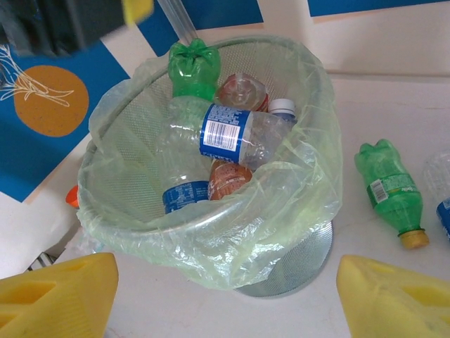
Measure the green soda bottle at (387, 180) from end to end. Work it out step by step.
Real size ≈ 15.7 cm
Opposite edges: (369, 144), (420, 246)
Size in pixels = √((420 − 369)² + (246 − 144)²) = 114 px
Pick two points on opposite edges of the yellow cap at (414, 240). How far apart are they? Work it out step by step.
Real size ≈ 2.2 cm
Opposite edges: (412, 231), (417, 248)
Size in pixels = √((417 − 412)² + (248 − 231)²) = 18 px
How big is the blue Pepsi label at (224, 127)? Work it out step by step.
Real size ≈ 5.1 cm
Opposite edges: (217, 158), (229, 107)
Size in pixels = √((229 − 217)² + (158 − 107)²) = 52 px
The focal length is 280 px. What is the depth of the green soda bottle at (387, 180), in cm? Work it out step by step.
Depth = focal length × real size / size in pixels = 280 × 15.7 / 114 = 38.6 cm
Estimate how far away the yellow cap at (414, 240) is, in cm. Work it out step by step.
Depth = focal length × real size / size in pixels = 280 × 2.2 / 18 = 34.2 cm
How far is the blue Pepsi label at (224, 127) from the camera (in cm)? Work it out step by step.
Depth = focal length × real size / size in pixels = 280 × 5.1 / 52 = 27.5 cm
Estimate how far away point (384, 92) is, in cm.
55.4
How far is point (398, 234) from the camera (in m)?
0.368
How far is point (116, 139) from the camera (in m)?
0.342
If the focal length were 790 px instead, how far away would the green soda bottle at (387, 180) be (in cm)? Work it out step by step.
Depth = focal length × real size / size in pixels = 790 × 15.7 / 114 = 108.8 cm
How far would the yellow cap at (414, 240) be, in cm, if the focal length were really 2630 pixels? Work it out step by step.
Depth = focal length × real size / size in pixels = 2630 × 2.2 / 18 = 321.4 cm
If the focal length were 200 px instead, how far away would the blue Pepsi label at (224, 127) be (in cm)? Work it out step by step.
Depth = focal length × real size / size in pixels = 200 × 5.1 / 52 = 19.6 cm
